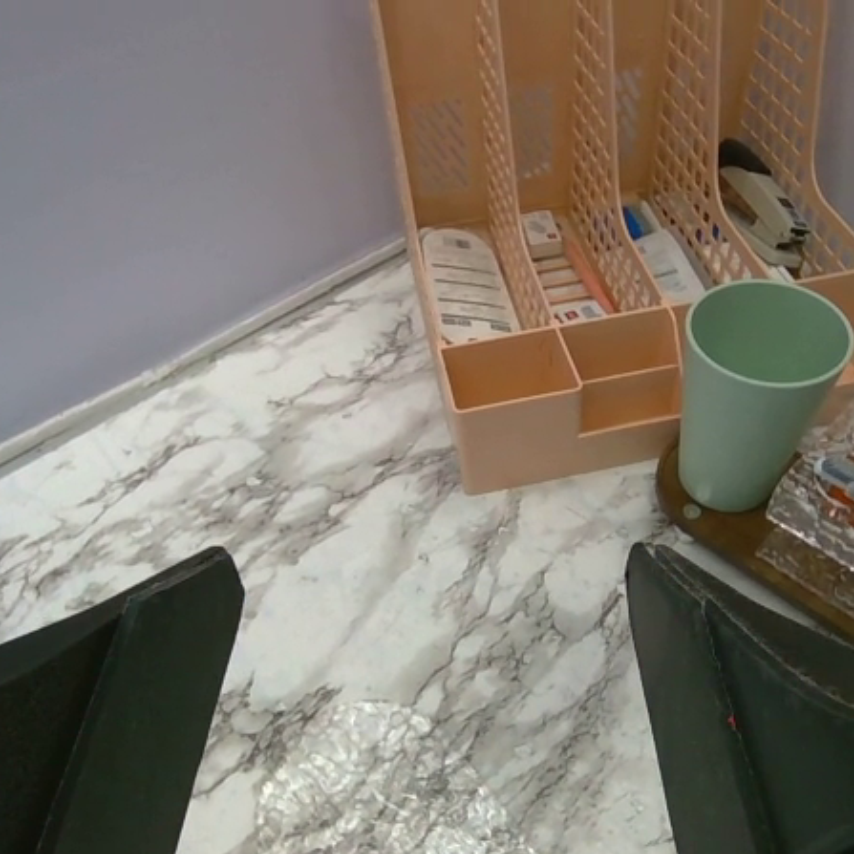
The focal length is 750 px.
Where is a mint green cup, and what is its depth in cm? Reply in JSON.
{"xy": [768, 344], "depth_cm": 44.6}
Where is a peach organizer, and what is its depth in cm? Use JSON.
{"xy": [577, 109], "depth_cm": 63.4}
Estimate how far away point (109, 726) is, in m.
0.10
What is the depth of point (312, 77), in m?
0.61
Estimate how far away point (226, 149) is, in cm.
59.7
